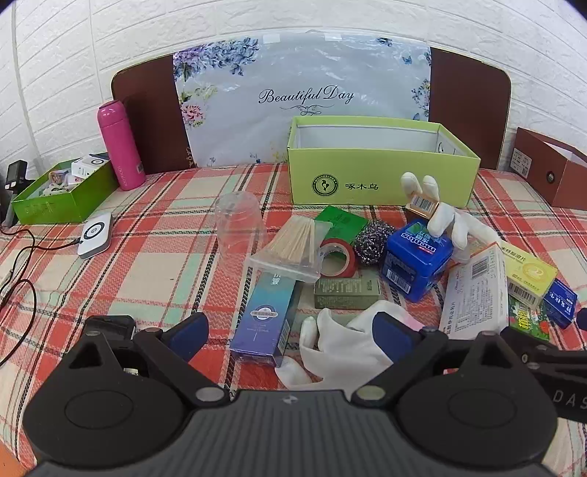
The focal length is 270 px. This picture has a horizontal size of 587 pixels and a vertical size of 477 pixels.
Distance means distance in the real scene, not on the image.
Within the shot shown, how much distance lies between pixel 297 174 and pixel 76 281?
0.35 metres

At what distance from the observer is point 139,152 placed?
52.2 cm

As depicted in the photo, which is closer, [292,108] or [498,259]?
[498,259]

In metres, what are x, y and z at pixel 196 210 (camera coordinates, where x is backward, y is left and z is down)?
(-0.402, 0.144, -0.059)

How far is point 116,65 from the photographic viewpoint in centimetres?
40.0

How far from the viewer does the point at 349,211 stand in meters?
0.37

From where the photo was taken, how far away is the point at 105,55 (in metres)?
0.38

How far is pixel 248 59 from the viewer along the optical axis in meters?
0.40

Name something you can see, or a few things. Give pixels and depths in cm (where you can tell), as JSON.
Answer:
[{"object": "purple-teal carton", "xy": [267, 315], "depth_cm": 23.2}, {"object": "clear plastic cup", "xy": [240, 224]}, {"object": "steel scourer", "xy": [372, 240], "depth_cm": 26.7}, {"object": "open light-green box", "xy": [381, 176], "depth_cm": 34.5}, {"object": "pink flask", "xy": [119, 145], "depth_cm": 44.6}]

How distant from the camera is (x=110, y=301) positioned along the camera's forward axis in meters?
0.27

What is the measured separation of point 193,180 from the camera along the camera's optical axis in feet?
1.59

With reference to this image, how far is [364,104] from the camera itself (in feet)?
1.45

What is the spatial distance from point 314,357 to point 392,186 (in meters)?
0.26

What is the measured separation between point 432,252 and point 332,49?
1.276 feet

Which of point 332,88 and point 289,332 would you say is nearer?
point 289,332

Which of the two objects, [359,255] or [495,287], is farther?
[359,255]

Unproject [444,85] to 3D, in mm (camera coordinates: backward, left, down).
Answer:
(-396, -300, -316)

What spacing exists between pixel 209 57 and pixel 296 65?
0.532ft
